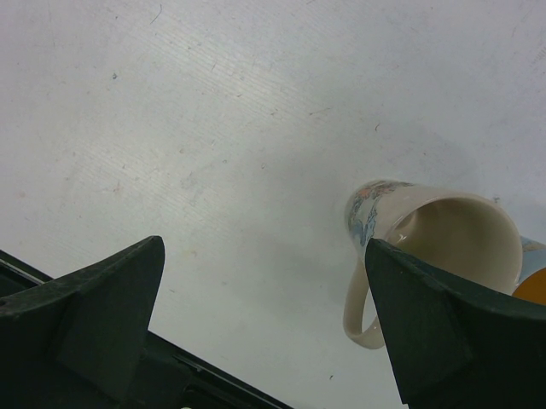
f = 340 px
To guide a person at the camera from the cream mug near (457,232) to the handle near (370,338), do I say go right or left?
Left
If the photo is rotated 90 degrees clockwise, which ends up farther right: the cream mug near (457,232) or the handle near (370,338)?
The cream mug
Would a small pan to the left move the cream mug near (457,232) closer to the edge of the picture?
Yes
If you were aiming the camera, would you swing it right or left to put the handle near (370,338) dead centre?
Right
